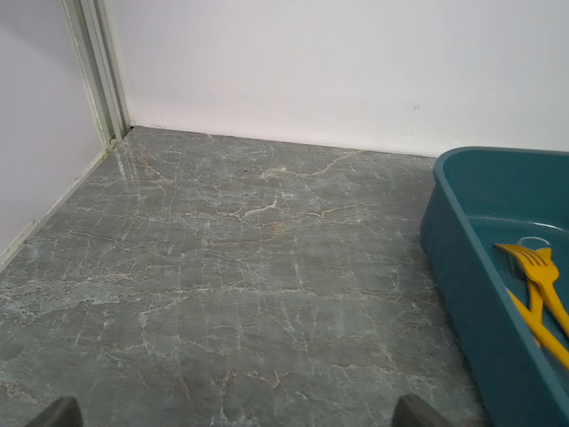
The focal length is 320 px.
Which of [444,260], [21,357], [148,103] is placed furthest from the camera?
[148,103]

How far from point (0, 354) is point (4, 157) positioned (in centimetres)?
18.5

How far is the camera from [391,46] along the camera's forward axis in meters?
0.393

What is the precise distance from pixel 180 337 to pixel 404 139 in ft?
1.219

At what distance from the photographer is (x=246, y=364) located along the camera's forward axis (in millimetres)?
203

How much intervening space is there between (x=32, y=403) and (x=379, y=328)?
0.231 m

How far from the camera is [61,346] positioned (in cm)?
19.2

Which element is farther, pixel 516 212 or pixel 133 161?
pixel 133 161

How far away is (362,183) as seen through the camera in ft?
1.204

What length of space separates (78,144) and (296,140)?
0.950 ft

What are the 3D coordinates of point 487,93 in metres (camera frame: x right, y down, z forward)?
(0.226, -0.126, 0.419)

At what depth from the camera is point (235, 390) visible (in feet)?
0.622

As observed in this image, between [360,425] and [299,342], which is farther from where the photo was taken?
[299,342]

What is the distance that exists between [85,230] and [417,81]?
1.303ft

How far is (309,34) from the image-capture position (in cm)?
38.8

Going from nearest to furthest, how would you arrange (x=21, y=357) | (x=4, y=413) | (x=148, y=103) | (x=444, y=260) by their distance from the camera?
(x=4, y=413)
(x=21, y=357)
(x=444, y=260)
(x=148, y=103)

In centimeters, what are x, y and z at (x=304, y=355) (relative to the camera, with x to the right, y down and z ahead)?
(1.3, 8.8, 21.3)

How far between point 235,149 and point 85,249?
0.212 m

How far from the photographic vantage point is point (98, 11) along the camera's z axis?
372 mm

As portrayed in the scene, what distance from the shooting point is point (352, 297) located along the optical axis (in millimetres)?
252

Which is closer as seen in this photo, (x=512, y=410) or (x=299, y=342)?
(x=512, y=410)

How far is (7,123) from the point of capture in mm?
275

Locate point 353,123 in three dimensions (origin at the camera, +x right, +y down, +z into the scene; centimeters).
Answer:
(8.6, -10.8, 44.5)
